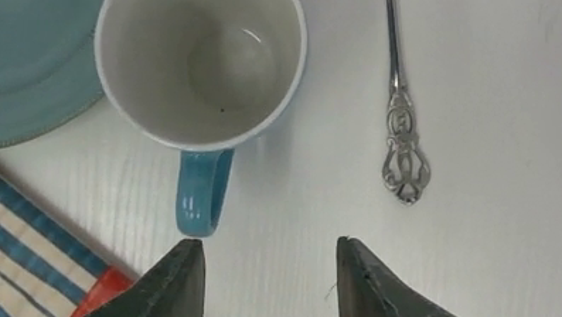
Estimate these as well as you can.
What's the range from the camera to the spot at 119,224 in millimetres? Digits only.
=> 340
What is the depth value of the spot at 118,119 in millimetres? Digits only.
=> 338
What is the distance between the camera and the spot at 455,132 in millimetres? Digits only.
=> 333
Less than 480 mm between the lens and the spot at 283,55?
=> yes
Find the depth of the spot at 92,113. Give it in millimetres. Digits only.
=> 339
